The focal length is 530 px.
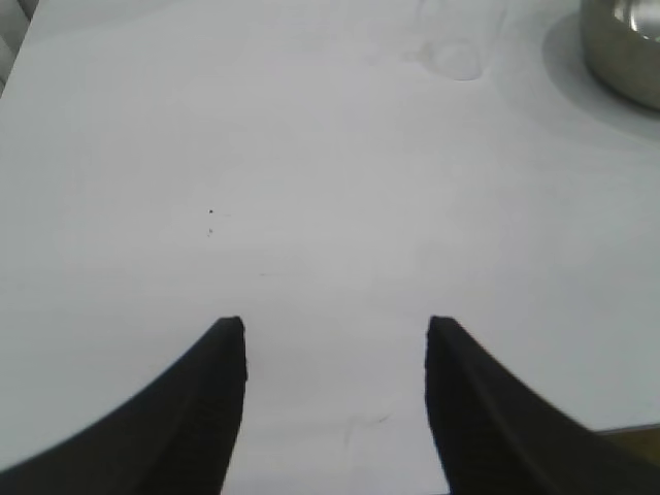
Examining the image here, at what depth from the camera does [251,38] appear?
0.572m

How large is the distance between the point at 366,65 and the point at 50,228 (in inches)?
13.02

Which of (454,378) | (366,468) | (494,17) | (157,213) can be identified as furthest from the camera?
(494,17)

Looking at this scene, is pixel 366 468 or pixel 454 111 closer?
pixel 366 468

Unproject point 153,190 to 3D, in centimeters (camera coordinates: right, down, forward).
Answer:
(-15.6, -3.7, 45.4)

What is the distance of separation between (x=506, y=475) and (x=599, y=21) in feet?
1.623

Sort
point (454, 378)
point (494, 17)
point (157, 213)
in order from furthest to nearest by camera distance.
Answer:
point (494, 17)
point (157, 213)
point (454, 378)

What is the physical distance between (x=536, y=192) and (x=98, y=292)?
35.6 cm

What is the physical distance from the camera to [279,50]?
1.838 feet

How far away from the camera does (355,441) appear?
0.335 meters

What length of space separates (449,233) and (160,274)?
22.6cm

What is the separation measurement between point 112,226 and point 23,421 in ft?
0.510

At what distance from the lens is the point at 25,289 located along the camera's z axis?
40.1 cm

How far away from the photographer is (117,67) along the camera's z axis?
1.792ft

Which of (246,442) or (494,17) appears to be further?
(494,17)

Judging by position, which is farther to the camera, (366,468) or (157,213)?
(157,213)

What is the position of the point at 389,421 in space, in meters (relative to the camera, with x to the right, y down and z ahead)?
(0.034, 0.120, 0.341)

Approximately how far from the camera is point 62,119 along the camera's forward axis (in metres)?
0.504

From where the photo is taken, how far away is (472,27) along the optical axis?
0.577 m

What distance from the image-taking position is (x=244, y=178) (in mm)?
461

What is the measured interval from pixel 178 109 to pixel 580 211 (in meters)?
0.369

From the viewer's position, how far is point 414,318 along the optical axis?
1.250 feet

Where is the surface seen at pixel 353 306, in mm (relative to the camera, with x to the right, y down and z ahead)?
(12, 53, 388)
